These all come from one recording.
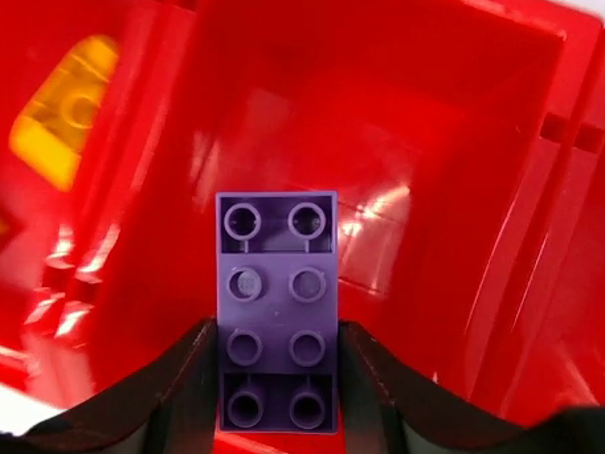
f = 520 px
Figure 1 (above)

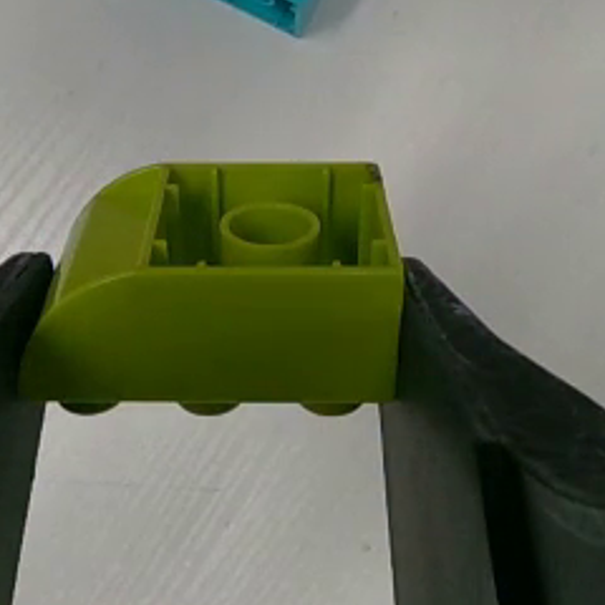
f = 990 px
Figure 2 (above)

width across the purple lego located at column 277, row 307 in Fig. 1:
31 millimetres
